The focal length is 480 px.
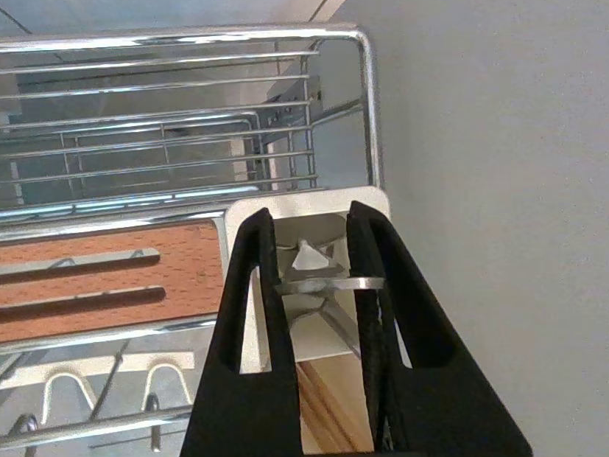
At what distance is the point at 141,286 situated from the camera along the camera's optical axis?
0.215 meters

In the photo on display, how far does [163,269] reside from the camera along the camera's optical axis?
0.217 m

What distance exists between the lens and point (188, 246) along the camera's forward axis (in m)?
0.219

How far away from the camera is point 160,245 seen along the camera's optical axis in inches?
8.49

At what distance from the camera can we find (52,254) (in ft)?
0.676

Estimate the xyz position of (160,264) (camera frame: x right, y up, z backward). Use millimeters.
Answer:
(-67, -17, -216)

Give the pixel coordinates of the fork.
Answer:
(330, 282)

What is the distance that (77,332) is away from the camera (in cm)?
21.0

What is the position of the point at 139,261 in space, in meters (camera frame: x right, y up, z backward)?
(-0.076, -0.015, -0.215)

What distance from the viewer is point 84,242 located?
0.684ft

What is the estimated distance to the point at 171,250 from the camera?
0.217 meters
